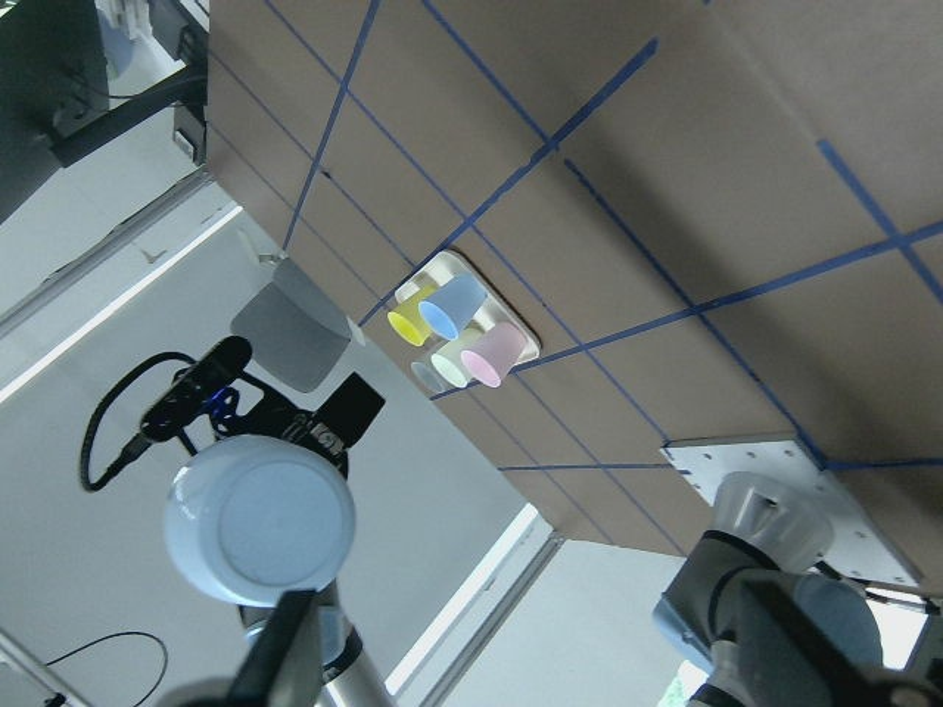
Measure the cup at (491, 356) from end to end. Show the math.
Actual span ≈ 9.7 cm
Edge pixels: (474, 374), (519, 330)
Apparent span = √((519 - 474)² + (374 - 330)²) = 63 px
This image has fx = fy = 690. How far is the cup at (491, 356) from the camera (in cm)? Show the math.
Depth = focal length · actual span / apparent span = 690 · 9.7 / 63 = 106.2 cm
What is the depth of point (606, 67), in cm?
60.2
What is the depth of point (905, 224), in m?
0.520
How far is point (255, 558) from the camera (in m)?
0.355
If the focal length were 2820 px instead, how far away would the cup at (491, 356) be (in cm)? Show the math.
Depth = focal length · actual span / apparent span = 2820 · 9.7 / 63 = 434.2 cm
